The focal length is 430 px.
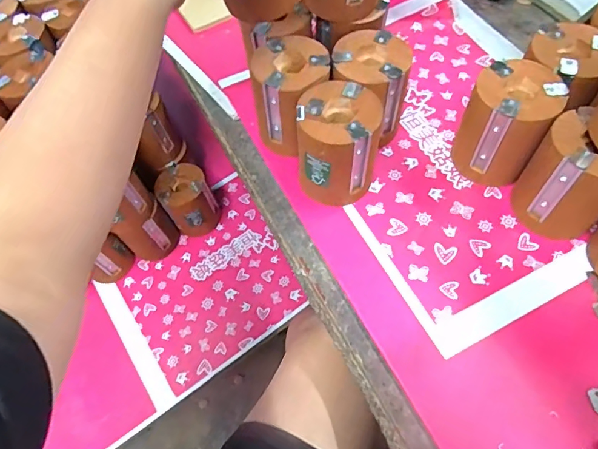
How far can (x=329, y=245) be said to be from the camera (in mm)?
437

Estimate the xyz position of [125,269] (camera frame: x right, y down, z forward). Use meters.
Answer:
(-0.280, 0.073, 0.697)

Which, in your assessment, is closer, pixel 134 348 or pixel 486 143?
pixel 486 143

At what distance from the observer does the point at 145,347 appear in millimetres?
642

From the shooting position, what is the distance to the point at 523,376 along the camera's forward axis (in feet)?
1.20

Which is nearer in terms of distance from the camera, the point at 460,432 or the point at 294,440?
the point at 460,432

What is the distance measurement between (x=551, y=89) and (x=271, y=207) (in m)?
0.29

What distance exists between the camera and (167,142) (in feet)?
2.18

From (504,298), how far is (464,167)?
140 millimetres

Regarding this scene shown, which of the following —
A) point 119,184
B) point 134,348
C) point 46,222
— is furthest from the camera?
point 134,348

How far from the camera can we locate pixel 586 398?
353 mm

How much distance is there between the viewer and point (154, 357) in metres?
0.63

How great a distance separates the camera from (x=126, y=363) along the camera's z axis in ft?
2.08

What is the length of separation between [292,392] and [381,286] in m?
0.13

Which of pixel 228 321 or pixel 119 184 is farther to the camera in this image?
pixel 228 321

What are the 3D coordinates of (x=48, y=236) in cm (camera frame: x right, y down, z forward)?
(-13.6, 0.6, 23.6)

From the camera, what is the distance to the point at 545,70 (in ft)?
1.33

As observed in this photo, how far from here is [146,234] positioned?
64.7 cm

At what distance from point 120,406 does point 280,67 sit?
0.50 m

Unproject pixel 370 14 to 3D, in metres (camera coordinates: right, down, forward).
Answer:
(0.075, -0.222, 0.459)

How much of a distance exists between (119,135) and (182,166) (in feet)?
1.39

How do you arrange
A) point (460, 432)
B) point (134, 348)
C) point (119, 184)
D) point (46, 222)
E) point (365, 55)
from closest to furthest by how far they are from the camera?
point (46, 222) < point (119, 184) < point (460, 432) < point (365, 55) < point (134, 348)

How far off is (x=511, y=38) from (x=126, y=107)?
53.0 cm
